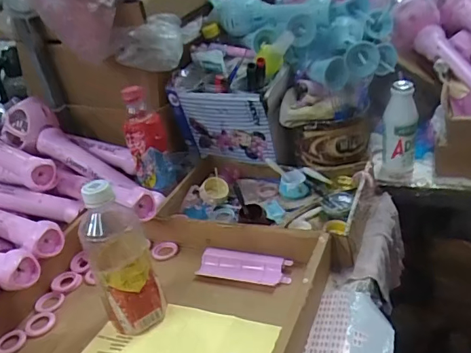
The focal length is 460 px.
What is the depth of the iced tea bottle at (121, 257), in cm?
51.8
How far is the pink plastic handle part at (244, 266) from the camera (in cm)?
61.0
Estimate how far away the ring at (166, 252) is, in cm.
68.3
